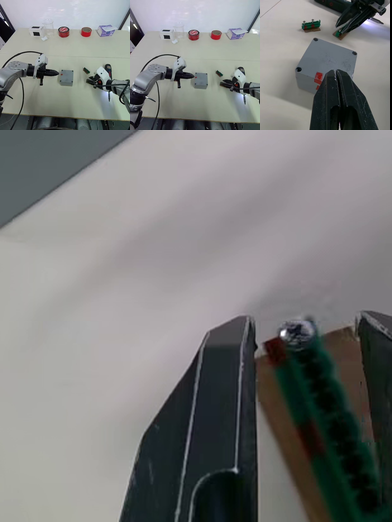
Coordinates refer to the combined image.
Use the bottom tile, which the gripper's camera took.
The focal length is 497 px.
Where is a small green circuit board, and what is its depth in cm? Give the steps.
Position in the image: (326, 421)
Opposite edges: (303, 445), (358, 424)
Apparent size = √((358 - 303)² + (445 - 424)²) = 59 px
Physical size ≈ 1.3 cm
Distance from the camera = focal length · physical size / apparent size = 497 · 1.3 / 59 = 11.0 cm
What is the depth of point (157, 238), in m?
0.134
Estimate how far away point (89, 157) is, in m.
0.140
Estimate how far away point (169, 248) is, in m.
0.132
